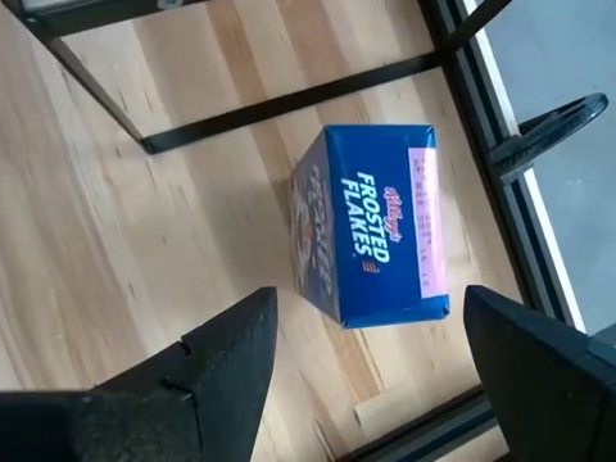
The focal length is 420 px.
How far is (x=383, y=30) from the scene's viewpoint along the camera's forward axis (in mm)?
282

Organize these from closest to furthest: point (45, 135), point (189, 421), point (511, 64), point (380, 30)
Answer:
point (189, 421), point (45, 135), point (380, 30), point (511, 64)

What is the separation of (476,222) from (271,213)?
145 mm

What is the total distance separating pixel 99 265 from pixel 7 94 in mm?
107

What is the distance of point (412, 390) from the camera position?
276mm

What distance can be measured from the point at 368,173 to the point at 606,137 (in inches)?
61.79

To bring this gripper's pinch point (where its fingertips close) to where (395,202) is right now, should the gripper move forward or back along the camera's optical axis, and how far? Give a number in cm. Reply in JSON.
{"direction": "forward", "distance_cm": 3.8}

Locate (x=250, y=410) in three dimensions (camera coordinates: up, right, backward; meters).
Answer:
(-0.036, -0.011, -0.085)

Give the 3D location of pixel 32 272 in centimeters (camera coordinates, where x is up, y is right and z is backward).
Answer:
(-2.3, -15.2, -23.9)

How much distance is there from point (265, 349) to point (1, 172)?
222 mm

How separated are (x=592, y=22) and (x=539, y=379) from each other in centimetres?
173.1

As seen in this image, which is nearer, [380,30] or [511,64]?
[380,30]

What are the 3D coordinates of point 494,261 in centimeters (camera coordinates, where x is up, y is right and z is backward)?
(-2.2, 13.4, -29.0)

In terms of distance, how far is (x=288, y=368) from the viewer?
26.2cm

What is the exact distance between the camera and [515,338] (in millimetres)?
77

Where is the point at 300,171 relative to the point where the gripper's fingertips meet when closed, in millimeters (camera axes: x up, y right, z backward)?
(49, -21, -107)

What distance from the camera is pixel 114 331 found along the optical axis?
24.5 centimetres

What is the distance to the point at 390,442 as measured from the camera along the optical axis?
0.875 feet

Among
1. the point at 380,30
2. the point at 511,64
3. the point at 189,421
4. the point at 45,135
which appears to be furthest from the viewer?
the point at 511,64

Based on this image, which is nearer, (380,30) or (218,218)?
(218,218)

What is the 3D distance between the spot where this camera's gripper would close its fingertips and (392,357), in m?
0.183

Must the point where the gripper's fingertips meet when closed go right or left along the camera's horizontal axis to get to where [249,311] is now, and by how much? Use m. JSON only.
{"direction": "left", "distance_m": 0.030}

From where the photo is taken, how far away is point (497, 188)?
0.280 meters

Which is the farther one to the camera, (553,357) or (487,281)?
(487,281)

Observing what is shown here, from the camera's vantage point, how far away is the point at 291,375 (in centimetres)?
26.2

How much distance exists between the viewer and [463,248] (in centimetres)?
28.6

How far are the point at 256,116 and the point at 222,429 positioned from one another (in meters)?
0.220
